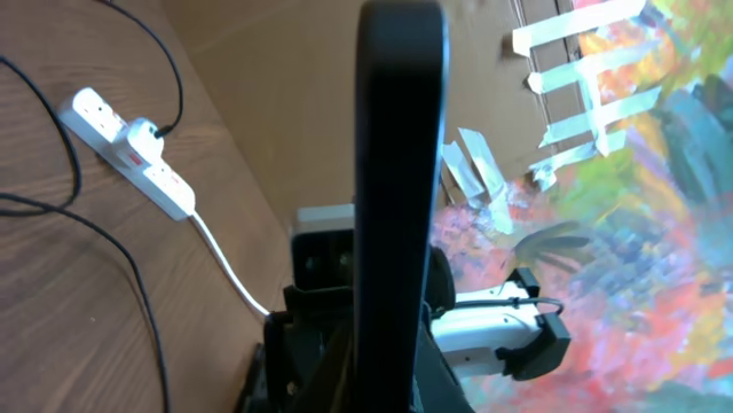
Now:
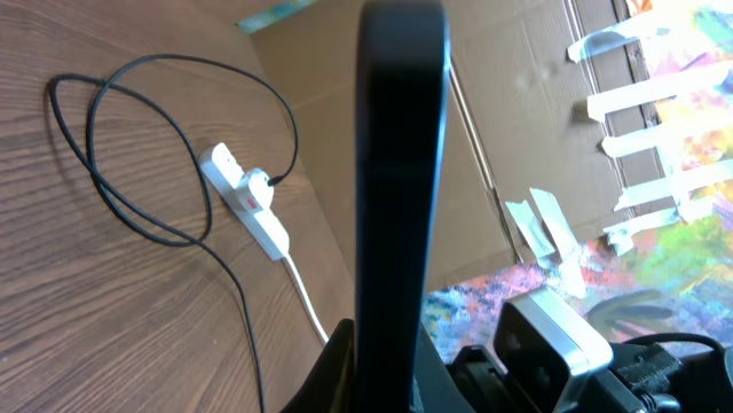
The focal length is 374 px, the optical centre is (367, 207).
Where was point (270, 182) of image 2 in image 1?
[158, 134]
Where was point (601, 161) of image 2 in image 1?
[527, 97]
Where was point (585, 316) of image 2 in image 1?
[513, 250]
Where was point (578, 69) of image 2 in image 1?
[506, 1]
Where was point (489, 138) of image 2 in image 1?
hidden
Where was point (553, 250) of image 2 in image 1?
[482, 190]
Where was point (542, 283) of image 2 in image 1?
[472, 223]
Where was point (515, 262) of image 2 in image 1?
[447, 203]
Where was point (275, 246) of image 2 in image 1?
[175, 204]
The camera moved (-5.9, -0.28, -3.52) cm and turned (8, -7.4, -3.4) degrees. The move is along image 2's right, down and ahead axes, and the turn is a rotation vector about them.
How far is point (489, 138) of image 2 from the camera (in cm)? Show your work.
Same point in image 1: hidden, so can't triangulate
Depth ≈ 93.4 cm
